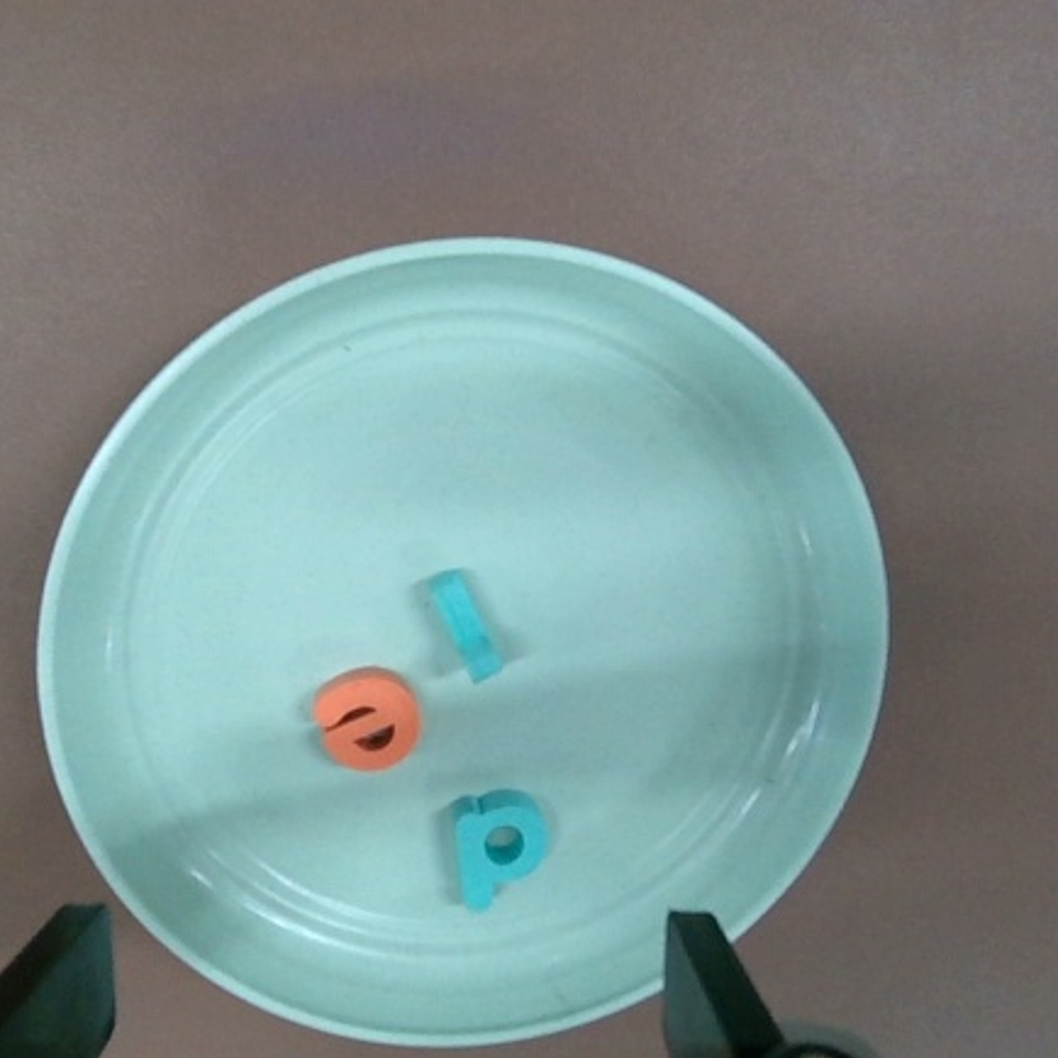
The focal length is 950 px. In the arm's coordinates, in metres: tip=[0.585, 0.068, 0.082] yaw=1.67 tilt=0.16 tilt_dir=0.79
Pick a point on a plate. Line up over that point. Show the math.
Plate: at (532, 420)
Where the gripper would land: (381, 754)
Offset right in the image: about 0.039 m
Offset up in the image: about 0.083 m
Image right, in the arm's axes = (cos(yaw), sin(yaw)) = (cos(1.67), sin(1.67)) = (-0.099, 0.995)
Image up, in the arm's axes = (-sin(yaw), cos(yaw)) = (-0.995, -0.099)
Move = offset right * image right + offset up * image up = 0.039 * (-0.099, 0.995) + 0.083 * (-0.995, -0.099) = (-0.086, 0.031) m
Target = tip + move = (0.585, 0.068) + (-0.086, 0.031) = (0.499, 0.099) m
Length of the move = sqrt((-0.086)^2 + 0.031^2) = 0.091 m
Lined up before moving (within 0.02 m)? 0.091 >= 0.02, so no
